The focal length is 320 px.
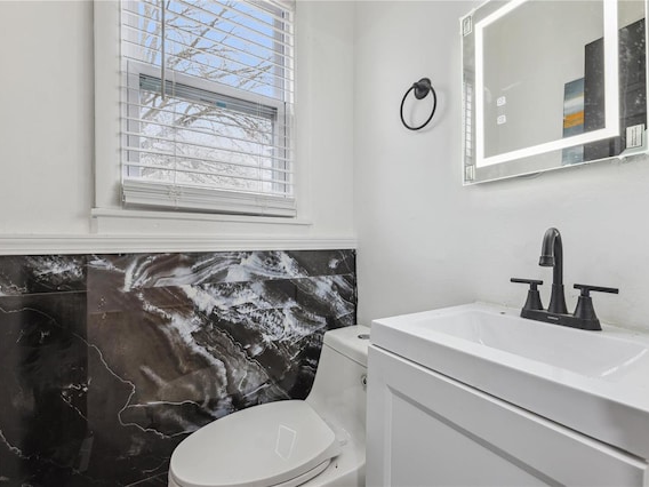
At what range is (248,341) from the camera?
1251mm

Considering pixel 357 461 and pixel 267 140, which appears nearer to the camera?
pixel 357 461

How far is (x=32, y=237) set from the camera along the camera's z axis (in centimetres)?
95

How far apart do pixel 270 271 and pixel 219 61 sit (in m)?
0.86

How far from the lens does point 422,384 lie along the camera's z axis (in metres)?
0.61

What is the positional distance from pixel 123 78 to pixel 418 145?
1.06 metres

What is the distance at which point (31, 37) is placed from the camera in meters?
0.97

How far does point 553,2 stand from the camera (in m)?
0.81

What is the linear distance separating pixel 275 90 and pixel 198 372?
1.19 metres

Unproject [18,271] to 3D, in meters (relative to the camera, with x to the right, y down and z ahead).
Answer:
(-0.88, 0.08, 0.94)

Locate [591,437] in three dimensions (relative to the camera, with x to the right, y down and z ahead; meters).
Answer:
(0.33, 0.24, 0.38)

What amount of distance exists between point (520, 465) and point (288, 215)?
112cm

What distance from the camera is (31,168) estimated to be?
97 centimetres

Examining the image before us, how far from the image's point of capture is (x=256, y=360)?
126 centimetres

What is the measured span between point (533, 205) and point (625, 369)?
49 cm

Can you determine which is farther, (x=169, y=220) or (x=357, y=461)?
(x=169, y=220)

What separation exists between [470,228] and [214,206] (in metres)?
0.92

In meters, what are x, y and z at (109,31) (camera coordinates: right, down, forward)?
(-0.70, -0.69, 1.06)

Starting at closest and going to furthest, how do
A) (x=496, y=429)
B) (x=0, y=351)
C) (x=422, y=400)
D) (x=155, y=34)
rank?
(x=496, y=429) → (x=422, y=400) → (x=0, y=351) → (x=155, y=34)

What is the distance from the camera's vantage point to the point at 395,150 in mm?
1306

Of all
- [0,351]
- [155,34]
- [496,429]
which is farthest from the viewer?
[155,34]

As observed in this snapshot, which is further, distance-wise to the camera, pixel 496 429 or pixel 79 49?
pixel 79 49

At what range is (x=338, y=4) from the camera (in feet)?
4.95
